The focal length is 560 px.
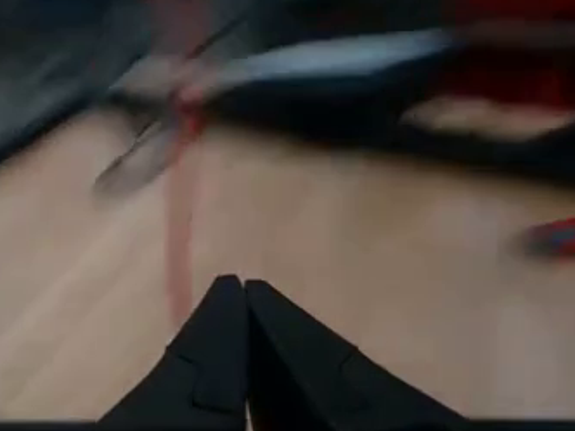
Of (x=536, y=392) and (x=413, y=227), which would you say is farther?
(x=413, y=227)

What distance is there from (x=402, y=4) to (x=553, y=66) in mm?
1472

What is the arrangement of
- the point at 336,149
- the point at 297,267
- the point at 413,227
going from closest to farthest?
the point at 297,267
the point at 413,227
the point at 336,149

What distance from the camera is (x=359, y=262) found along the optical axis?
0.445 m

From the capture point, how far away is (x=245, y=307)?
91mm

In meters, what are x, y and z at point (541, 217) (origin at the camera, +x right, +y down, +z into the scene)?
(0.212, 0.001, 0.516)

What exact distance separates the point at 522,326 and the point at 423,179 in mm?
200

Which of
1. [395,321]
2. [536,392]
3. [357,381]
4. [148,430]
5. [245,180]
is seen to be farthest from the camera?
[245,180]

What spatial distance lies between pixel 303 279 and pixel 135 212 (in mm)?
167

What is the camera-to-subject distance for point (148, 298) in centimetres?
39.1

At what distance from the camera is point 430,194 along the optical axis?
0.542m

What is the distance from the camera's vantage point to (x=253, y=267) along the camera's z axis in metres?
0.432

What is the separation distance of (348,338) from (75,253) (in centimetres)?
22.0

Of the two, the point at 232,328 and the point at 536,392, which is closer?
the point at 232,328

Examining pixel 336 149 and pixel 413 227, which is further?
pixel 336 149

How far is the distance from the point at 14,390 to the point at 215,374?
0.301 m

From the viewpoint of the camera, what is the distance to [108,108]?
0.657m

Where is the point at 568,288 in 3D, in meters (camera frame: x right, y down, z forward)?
(0.197, 0.052, 0.436)

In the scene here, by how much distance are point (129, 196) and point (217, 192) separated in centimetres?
8.3

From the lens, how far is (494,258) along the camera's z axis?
461 mm

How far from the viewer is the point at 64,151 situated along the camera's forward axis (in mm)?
580

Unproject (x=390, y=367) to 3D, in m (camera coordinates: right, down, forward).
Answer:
(0.060, 0.092, 0.355)

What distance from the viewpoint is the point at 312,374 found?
7.0 cm
